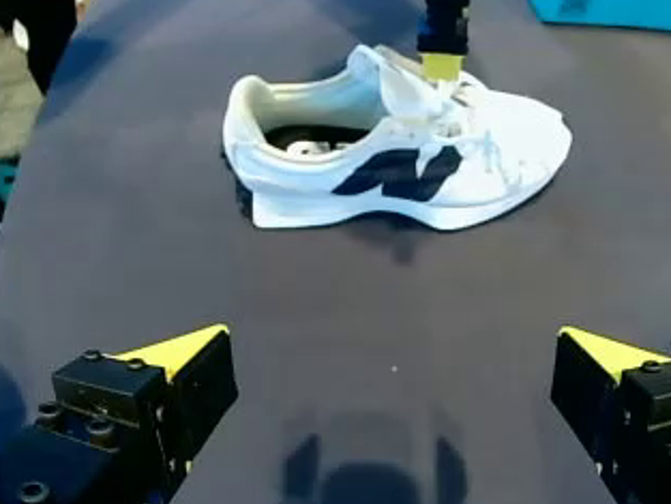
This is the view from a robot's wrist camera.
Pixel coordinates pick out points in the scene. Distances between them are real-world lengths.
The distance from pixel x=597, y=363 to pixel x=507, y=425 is 25.1 centimeters.
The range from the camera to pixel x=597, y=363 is 8.9 centimeters.
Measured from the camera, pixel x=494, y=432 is 30.6 centimeters away.
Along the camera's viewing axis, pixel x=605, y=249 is 35.2 centimeters out.
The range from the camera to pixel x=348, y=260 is 36.7 centimeters.
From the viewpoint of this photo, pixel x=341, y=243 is 37.4 centimeters away.
